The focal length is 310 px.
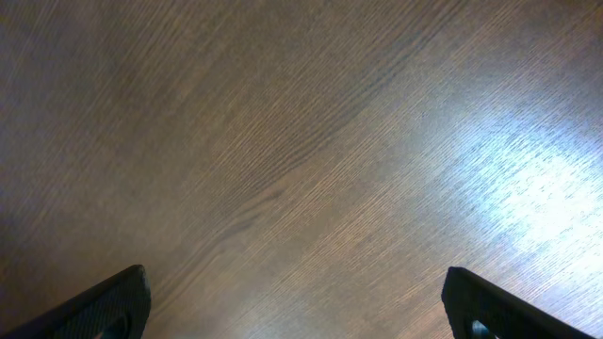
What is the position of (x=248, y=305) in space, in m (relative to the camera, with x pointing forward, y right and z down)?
(0.361, -0.060, 0.163)

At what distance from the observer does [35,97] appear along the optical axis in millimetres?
308

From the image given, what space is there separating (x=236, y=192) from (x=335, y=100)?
5.45 inches

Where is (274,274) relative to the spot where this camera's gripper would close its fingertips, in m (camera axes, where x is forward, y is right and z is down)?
(0.252, -0.027, 0.086)

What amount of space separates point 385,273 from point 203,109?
0.852 ft

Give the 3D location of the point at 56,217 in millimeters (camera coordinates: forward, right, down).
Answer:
(346, -277, 57)

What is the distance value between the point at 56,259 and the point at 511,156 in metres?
0.51

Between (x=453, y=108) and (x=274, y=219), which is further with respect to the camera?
(x=274, y=219)

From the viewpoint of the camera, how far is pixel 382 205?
31.5 centimetres

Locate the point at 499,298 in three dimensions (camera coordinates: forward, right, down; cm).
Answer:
(7.1, 4.7, 3.1)

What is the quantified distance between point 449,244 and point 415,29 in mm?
217

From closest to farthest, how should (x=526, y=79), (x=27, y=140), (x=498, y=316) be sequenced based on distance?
(x=498, y=316), (x=526, y=79), (x=27, y=140)

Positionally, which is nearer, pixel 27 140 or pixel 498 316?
pixel 498 316

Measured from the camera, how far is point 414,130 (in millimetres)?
292

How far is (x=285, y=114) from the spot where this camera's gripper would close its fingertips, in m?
0.22

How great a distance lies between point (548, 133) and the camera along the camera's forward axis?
28.4cm

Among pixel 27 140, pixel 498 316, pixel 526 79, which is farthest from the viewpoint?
pixel 27 140

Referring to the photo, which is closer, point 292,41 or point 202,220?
point 292,41

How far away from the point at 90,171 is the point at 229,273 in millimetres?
187

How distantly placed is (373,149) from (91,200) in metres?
0.31

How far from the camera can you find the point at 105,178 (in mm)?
328

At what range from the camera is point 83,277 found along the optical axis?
1.199 feet

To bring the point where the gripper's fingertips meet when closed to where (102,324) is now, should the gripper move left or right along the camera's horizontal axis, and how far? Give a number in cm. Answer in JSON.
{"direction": "left", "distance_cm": 4.6}

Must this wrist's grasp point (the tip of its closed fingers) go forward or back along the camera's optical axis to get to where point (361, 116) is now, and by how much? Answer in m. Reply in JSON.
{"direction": "forward", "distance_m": 0.197}

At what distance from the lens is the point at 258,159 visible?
0.31 meters

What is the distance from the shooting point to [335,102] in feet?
0.95

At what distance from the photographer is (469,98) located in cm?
28.1
